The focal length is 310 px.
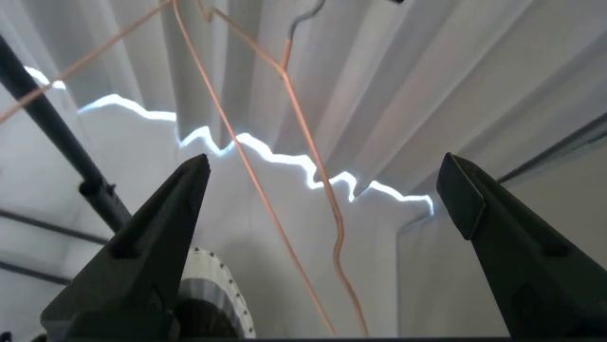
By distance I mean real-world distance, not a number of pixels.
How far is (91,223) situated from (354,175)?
0.994 metres

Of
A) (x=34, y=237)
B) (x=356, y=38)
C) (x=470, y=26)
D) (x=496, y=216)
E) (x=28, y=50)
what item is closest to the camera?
(x=496, y=216)

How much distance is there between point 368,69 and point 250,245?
729mm

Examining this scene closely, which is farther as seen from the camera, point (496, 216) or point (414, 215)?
point (414, 215)

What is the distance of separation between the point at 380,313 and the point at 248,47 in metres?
1.028

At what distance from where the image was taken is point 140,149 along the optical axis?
1.205m

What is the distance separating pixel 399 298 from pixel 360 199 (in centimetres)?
41.5

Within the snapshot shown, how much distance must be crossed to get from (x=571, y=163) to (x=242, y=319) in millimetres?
886

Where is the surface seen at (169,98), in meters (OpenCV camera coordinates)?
(-0.510, -0.286, 1.175)

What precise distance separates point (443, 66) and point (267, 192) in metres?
0.773

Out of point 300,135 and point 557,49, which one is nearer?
point 557,49

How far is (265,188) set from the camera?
1.265 metres

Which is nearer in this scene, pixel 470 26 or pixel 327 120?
pixel 470 26

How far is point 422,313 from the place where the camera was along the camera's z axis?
104.3 cm

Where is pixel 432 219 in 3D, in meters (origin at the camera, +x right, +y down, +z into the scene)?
(0.500, 0.181, 1.181)

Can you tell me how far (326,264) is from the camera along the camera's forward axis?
1180 millimetres

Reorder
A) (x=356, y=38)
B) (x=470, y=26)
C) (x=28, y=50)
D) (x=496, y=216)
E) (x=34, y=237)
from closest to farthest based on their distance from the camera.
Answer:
(x=496, y=216), (x=470, y=26), (x=356, y=38), (x=34, y=237), (x=28, y=50)

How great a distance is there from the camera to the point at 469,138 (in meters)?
1.005

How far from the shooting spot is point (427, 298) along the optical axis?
3.441 feet

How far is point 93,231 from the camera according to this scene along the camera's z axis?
1033mm

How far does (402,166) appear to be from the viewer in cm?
121.3

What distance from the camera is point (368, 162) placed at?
122.0 centimetres

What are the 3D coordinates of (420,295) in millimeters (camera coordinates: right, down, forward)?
(418, 434, 1080)
